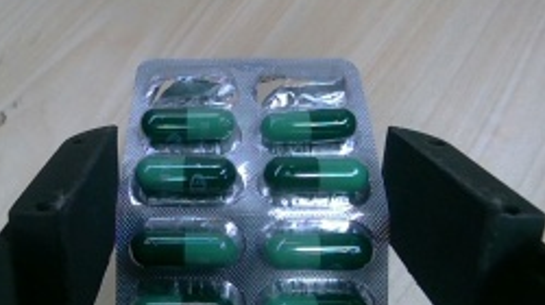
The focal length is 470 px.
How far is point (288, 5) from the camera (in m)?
0.23
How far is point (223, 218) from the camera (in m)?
0.09
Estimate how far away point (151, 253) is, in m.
0.08
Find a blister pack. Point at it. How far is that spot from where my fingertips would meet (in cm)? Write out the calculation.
Where the fingertips would meet: at (252, 155), depth: about 11.2 cm
Blister pack: at (251, 212), depth: about 8.6 cm
Forward = object depth - fingertip depth = 8.6 - 11.2 = -2.6 cm
Right of the fingertips: about -0.3 cm
Down from the fingertips: about 0.9 cm
Total distance = sqrt(forward^2 + right^2 + down^2) = sqrt((-2.6)^2 + (-0.3)^2 + 0.9^2) = 2.8 cm
